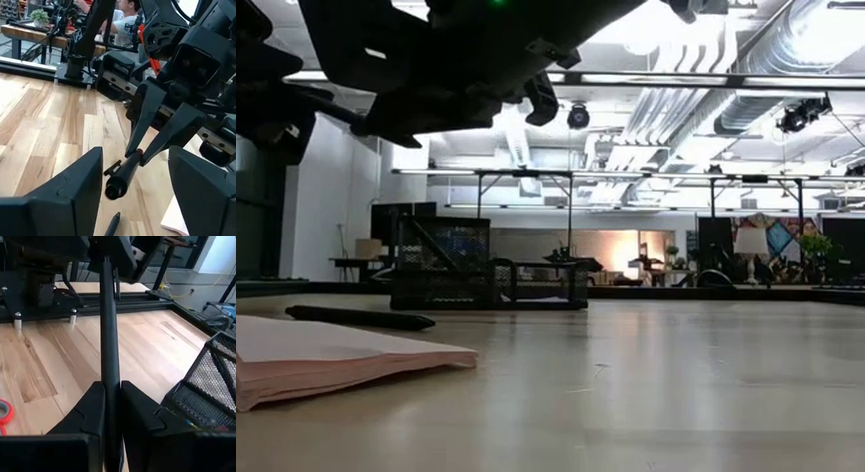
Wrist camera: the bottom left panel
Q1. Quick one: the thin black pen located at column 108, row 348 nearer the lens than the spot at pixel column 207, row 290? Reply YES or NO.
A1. YES.

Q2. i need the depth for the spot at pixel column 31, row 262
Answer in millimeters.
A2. 339 mm.

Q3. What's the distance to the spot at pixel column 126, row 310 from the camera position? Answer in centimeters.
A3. 51.6 cm.

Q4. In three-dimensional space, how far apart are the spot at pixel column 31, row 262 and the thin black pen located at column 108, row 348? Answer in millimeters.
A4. 306 mm.

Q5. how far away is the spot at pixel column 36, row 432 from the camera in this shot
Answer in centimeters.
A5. 21.6 cm.

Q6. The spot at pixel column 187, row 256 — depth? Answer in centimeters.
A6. 474.3 cm.

